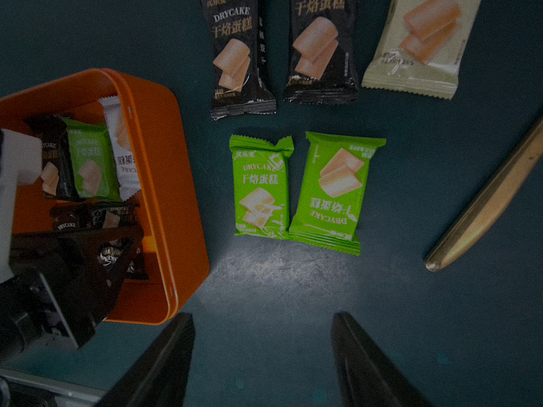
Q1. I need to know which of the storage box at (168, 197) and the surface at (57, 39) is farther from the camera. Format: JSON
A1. {"result": "surface at (57, 39)"}

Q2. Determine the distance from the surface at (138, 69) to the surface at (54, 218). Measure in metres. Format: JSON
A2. {"result_m": 0.183}

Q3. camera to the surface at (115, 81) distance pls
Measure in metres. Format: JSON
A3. {"result_m": 0.143}

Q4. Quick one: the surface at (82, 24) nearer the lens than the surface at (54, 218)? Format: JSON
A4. {"result": true}

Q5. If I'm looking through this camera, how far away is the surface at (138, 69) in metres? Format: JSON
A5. {"result_m": 0.199}

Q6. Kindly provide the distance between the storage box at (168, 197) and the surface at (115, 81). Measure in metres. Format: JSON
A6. {"result_m": 0.081}

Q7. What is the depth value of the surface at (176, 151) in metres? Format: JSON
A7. {"result_m": 0.189}

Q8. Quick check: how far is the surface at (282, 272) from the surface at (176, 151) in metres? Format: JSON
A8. {"result_m": 0.138}

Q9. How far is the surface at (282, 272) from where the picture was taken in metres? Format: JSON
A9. {"result_m": 0.213}

